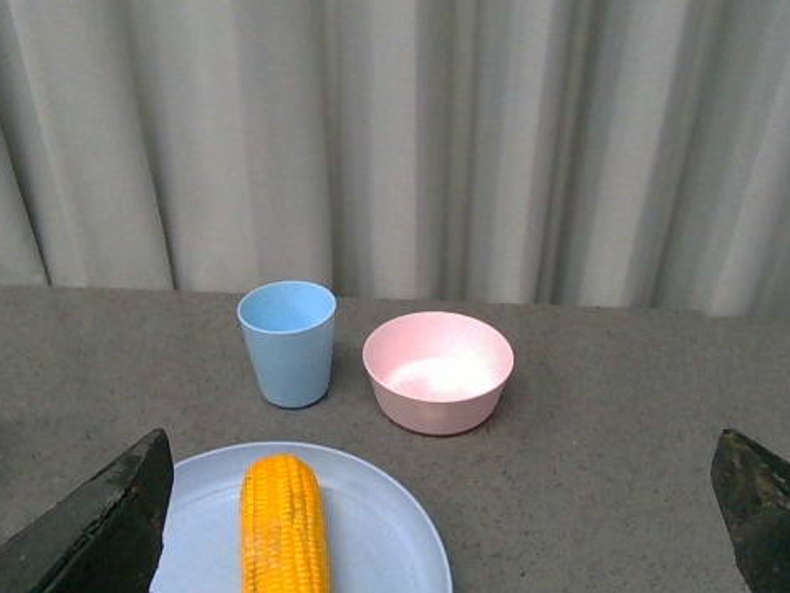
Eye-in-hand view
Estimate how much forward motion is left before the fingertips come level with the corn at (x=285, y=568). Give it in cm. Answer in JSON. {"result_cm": 15.1}
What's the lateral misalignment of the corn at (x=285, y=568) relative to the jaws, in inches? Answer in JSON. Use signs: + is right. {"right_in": -2.2}
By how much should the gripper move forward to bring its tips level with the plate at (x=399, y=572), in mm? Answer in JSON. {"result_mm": 180}
